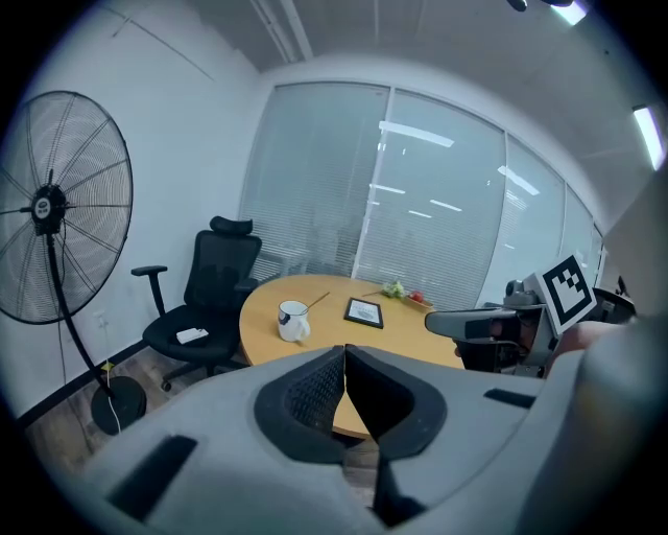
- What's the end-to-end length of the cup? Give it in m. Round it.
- roughly 0.11 m
